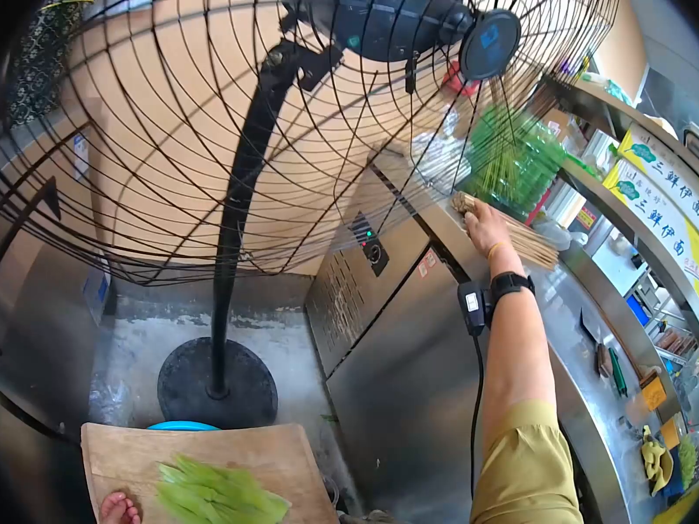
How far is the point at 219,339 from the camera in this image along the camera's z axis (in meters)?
0.502

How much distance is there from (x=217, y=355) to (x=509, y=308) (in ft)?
1.889

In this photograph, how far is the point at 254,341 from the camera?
956 millimetres

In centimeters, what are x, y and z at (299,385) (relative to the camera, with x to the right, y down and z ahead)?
(-19.0, 46.2, 92.3)

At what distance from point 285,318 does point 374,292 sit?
0.547m

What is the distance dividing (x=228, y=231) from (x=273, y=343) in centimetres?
75.4

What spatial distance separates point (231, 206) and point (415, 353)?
28.18 inches

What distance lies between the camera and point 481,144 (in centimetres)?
59.1

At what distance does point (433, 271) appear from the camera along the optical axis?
0.848 meters

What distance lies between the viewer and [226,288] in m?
0.415

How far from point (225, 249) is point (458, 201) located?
432 millimetres

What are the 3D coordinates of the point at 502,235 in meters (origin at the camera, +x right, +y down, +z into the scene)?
(0.243, -0.044, 0.378)

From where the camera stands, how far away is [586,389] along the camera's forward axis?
0.719ft

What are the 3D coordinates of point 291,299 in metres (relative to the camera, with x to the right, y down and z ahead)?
(-0.238, 0.153, 1.077)

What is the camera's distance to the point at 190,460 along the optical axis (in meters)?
0.313

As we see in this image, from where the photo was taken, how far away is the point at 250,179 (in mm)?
306

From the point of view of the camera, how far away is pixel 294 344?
1.038 metres

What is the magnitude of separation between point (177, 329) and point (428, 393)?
892 mm
